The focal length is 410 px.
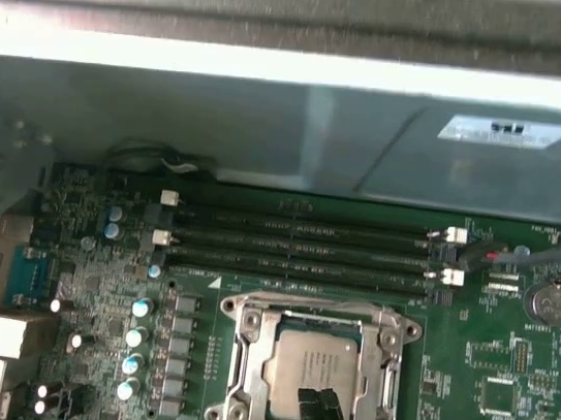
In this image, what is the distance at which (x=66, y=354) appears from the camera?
0.209 meters

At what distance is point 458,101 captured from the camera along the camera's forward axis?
0.073m

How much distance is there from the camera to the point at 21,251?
210 mm

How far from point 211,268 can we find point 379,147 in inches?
4.56

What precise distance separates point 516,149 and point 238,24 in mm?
93

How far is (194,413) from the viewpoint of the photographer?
0.203 m

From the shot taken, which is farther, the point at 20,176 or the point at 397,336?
the point at 397,336

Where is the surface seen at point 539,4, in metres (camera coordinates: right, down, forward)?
(0.044, -0.035, 0.071)

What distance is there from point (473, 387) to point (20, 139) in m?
0.238

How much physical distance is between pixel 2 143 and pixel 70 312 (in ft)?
0.326

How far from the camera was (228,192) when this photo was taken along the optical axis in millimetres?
221

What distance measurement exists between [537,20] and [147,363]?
210 mm

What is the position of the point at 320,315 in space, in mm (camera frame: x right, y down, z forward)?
(20, 53, 207)

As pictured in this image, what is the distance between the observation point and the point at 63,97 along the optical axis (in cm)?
13.3

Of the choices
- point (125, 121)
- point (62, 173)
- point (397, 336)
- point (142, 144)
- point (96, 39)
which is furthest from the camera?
point (62, 173)

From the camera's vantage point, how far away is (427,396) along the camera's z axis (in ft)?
0.666

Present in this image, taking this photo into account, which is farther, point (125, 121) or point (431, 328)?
point (431, 328)

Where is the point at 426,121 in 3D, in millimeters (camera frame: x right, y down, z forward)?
(39, -24, 112)

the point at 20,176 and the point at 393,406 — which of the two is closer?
the point at 20,176

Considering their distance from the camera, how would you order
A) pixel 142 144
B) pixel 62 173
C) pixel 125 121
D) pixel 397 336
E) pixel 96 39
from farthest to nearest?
1. pixel 62 173
2. pixel 397 336
3. pixel 142 144
4. pixel 125 121
5. pixel 96 39

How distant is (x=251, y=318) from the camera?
204 millimetres

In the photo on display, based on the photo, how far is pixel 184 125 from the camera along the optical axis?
0.488 feet
